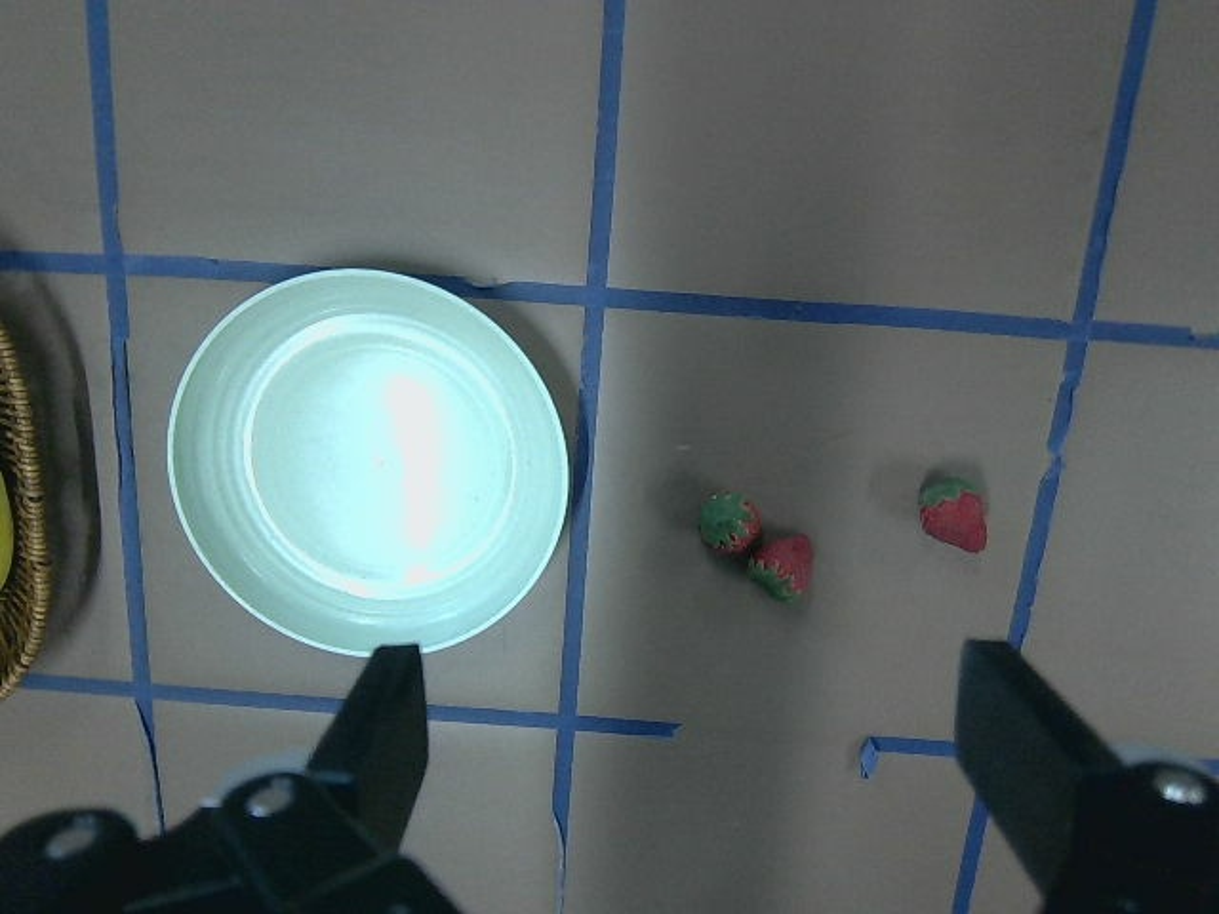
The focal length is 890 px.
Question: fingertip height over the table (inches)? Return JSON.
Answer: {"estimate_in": 11.7}

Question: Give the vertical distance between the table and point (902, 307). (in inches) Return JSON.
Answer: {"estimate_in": 0.0}

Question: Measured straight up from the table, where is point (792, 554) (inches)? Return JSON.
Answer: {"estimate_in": 0.9}

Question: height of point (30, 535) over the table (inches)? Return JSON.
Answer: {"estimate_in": 1.5}

